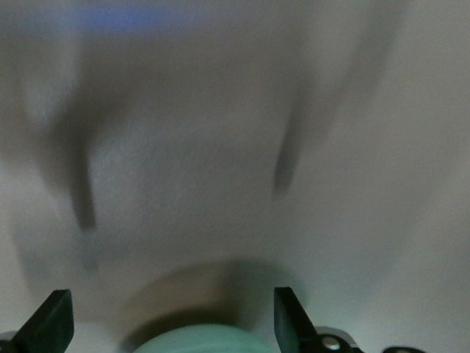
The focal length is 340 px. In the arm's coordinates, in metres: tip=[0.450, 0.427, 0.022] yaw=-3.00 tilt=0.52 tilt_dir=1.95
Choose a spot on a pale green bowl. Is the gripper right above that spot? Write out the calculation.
Pale green bowl: pixel (208, 351)
Where the gripper would land: (171, 263)
Gap right in the image ≈ 0.014 m
Gap up in the image ≈ -0.028 m
Image right, in the arm's axes = (cos(yaw), sin(yaw)) = (cos(-3.00), sin(-3.00)) = (-0.990, -0.141)
Image up, in the arm's axes = (-sin(yaw), cos(yaw)) = (0.141, -0.990)
Move = gap right × image right + gap up × image up = 0.014 × (-0.990, -0.141) + (-0.028) × (0.141, -0.990) = (-0.018, 0.026) m
New position = tip + move = (0.450, 0.427) + (-0.018, 0.026) = (0.432, 0.453) m
Length of the move = √((-0.018)² + 0.026²) = 0.032 m
Lined up (within 0.02 m)? 0.032 ≥ 0.02, so no
